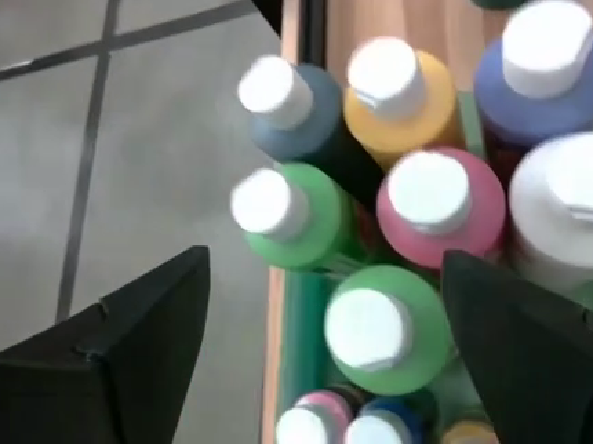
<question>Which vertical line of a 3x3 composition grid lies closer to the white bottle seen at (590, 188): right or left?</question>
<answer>right</answer>
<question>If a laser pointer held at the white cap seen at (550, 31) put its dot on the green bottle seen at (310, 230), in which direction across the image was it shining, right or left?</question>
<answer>left</answer>
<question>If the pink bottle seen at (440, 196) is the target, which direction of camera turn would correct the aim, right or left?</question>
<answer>right</answer>
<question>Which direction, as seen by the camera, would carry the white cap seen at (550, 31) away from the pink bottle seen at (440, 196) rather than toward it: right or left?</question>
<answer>right</answer>
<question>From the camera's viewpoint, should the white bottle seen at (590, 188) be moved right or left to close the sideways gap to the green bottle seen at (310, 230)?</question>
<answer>left</answer>
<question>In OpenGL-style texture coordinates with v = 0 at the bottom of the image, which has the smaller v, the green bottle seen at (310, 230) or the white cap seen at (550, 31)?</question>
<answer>the green bottle</answer>
